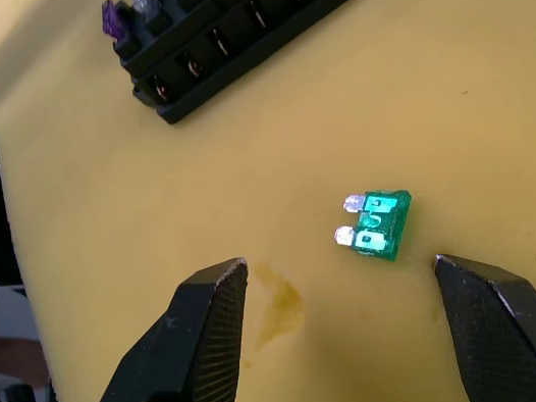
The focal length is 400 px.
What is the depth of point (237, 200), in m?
0.137
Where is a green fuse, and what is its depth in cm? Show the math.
Position in the image: (376, 235)
Edge pixels: (363, 253), (380, 190)
Span in the image = √((380 − 363)² + (253 − 190)²) = 65 px
Real span ≈ 1.8 cm
Depth = focal length × real span ÷ span in the image = 400 × 1.8 ÷ 65 = 11.1 cm
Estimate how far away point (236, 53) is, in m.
0.154
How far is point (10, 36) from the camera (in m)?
0.307
